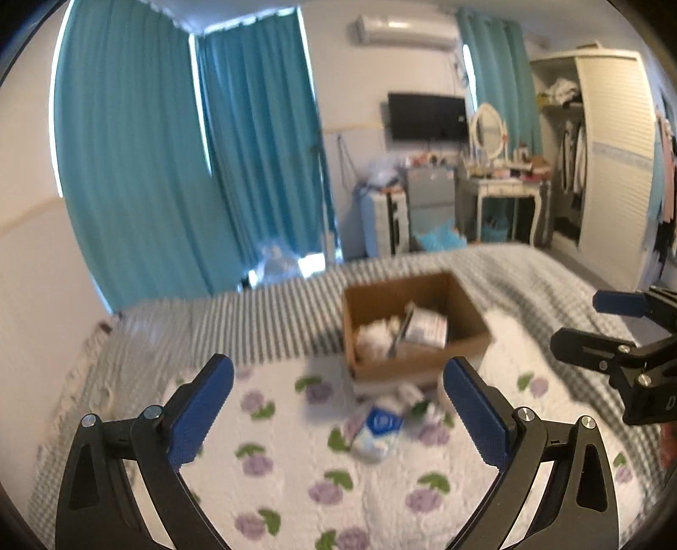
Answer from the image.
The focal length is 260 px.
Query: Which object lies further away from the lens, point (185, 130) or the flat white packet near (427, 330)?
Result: Point (185, 130), by depth.
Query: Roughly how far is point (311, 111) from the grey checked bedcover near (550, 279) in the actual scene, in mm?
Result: I'd say 2035 millimetres.
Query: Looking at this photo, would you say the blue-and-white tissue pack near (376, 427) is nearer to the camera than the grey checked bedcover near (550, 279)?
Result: Yes
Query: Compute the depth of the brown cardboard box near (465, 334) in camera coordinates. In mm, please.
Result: 421 millimetres, roughly.
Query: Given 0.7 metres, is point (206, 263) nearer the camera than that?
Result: No
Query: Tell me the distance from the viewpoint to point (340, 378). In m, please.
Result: About 0.433 metres from the camera.
